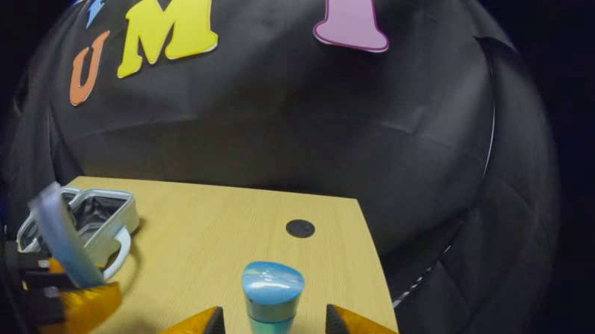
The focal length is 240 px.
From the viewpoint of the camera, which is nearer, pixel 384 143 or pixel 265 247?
pixel 265 247

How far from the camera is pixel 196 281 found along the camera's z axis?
0.275 meters

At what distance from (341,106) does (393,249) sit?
484mm

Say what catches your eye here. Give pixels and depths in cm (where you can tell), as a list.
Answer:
- tube (60, 240)
- blue cap (269, 305): 10.8 cm
- suitcase (101, 213): 35.3 cm
- wooden table (216, 231): 39.8 cm

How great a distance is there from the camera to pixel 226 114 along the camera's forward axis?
49.7 cm

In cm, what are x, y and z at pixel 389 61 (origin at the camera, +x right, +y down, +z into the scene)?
(20.3, -27.5, 43.3)

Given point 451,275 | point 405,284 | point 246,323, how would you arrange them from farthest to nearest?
point 405,284
point 451,275
point 246,323

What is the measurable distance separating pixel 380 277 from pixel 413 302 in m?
0.552

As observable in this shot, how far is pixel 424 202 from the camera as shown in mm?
543

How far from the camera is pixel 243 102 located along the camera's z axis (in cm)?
48.6

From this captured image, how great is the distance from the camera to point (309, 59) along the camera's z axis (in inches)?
17.32

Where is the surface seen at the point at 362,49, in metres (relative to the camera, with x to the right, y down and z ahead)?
(0.137, -0.286, 0.411)

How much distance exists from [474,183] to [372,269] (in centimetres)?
44.1

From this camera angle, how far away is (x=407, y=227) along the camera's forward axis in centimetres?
57.6

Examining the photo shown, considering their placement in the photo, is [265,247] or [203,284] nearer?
[203,284]

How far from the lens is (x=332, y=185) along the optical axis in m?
0.551

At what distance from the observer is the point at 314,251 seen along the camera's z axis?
14.31 inches

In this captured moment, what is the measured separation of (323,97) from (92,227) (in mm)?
582
